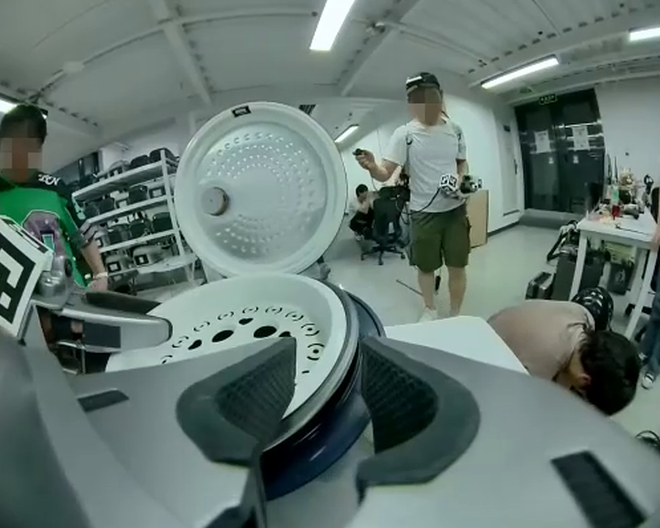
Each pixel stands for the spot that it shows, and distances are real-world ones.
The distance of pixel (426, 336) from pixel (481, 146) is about 360cm.
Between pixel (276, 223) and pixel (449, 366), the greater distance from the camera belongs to pixel (276, 223).
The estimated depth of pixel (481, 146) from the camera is 243cm.
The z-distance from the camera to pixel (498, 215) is 291cm.
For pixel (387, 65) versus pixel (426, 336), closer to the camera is pixel (426, 336).
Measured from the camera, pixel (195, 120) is 213cm away.
